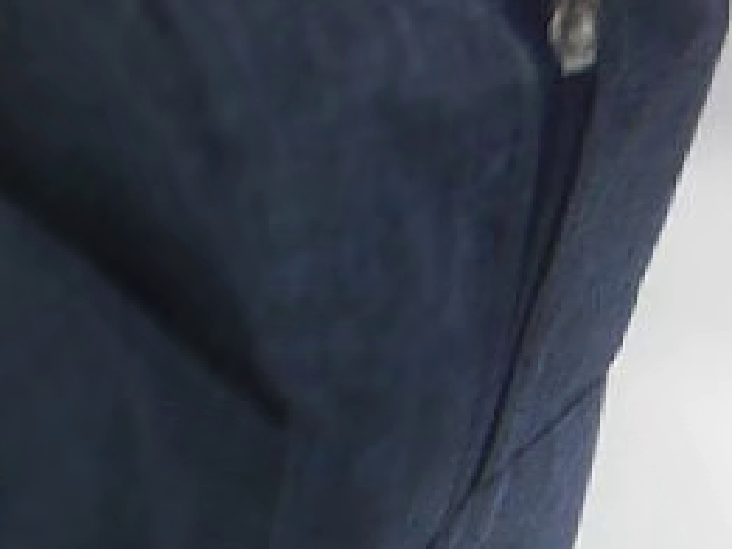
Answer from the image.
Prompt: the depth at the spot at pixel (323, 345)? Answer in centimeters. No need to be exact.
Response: Approximately 15 centimeters.

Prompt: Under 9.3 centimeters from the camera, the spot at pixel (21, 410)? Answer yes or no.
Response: No.

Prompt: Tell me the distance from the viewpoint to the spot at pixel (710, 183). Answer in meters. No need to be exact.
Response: The camera is 0.41 meters from the spot at pixel (710, 183).

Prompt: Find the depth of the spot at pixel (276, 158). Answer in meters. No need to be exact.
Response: 0.15 meters or so.

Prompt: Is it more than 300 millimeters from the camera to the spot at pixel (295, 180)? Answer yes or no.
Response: No.

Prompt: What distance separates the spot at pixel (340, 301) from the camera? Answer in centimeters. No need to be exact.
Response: Looks like 15 centimeters.

